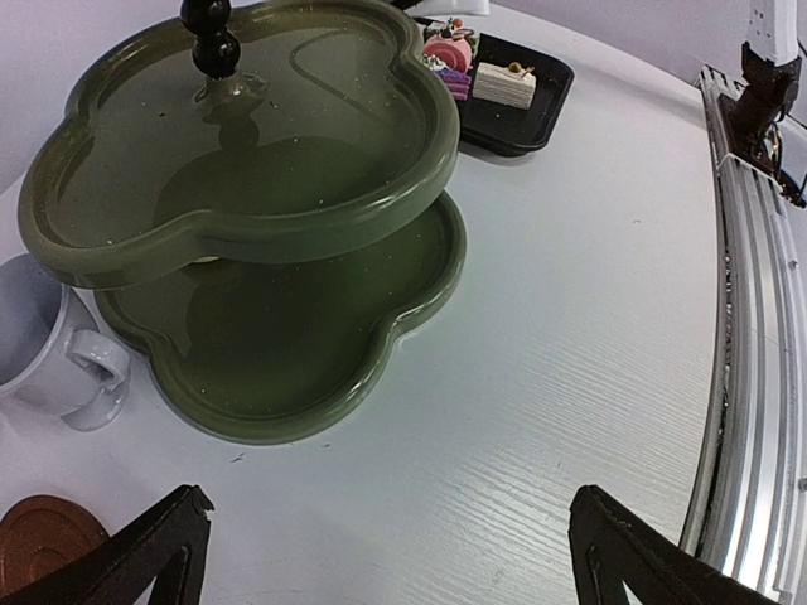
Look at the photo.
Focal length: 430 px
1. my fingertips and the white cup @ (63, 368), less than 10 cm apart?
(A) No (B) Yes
(A) No
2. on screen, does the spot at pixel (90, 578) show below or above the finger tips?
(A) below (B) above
(A) below
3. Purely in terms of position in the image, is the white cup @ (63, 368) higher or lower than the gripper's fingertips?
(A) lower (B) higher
(B) higher
